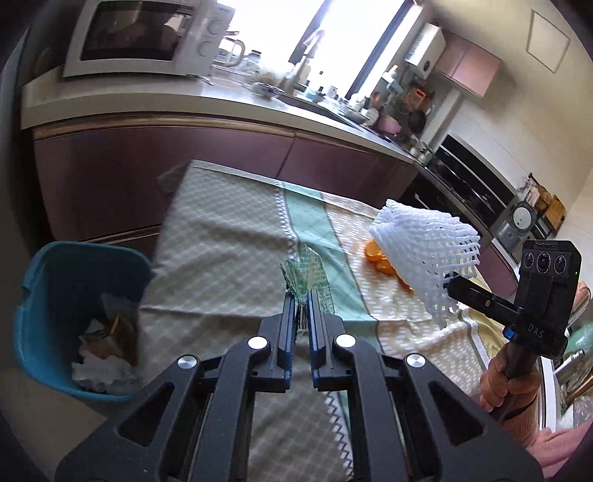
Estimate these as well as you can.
Estimate the real-world distance between the spot at (228, 210) and the spot at (358, 191). Give it in metres. A rough figure will do. approx. 1.16 meters
How much more remote from the camera is the spot at (429, 284) than the spot at (348, 384)? Give it in metres. A rough figure will do. approx. 0.10 meters
What's the camera depth reading for the spot at (295, 72)? Give it in metres. A rough figure will do. approx. 0.98 meters
What depth does the camera see the spot at (436, 240) at? Give it in metres. A rough figure will do. approx. 0.17 meters
Is the camera more than 0.7 meters away from the spot at (228, 210)? Answer yes or no. no
Quick one: depth of the spot at (454, 265)? Give it in metres. A rough figure will do. approx. 0.16 meters
Compute the depth of the spot at (358, 191) in camera coordinates. Give it in metres. A rough figure will do. approx. 1.34 meters
